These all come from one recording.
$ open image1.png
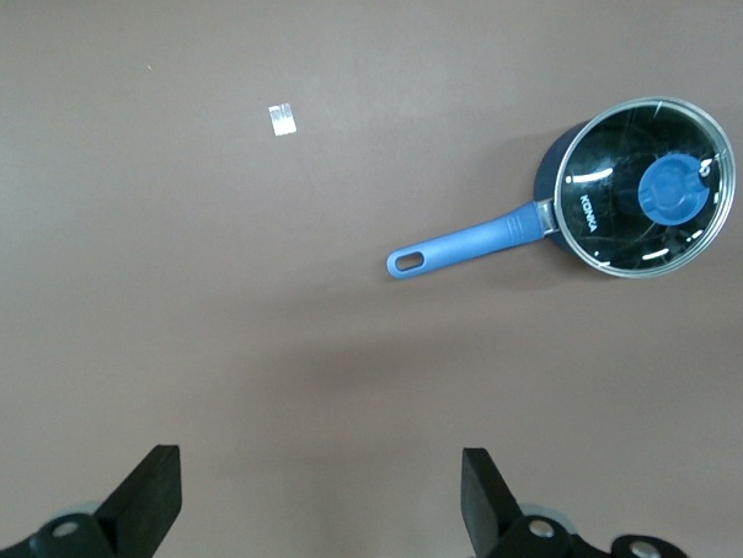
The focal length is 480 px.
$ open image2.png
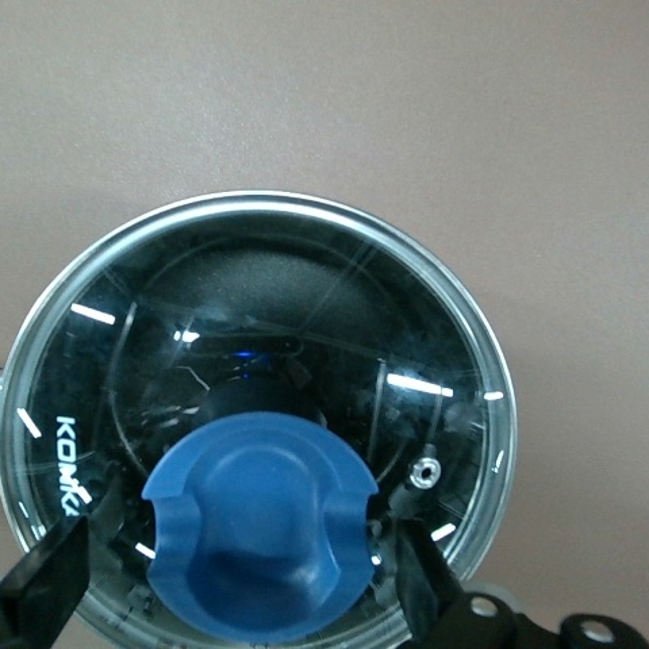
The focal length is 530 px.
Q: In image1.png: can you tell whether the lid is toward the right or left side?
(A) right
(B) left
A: A
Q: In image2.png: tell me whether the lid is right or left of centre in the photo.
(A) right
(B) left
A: B
